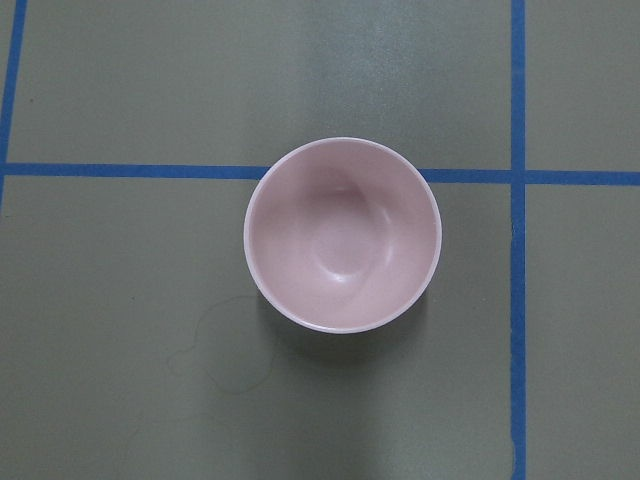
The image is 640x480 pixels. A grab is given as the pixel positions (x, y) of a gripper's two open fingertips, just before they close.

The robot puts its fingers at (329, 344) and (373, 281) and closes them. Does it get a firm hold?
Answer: No

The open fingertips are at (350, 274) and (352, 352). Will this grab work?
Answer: Yes

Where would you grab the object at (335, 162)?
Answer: [[380, 222], [442, 196]]

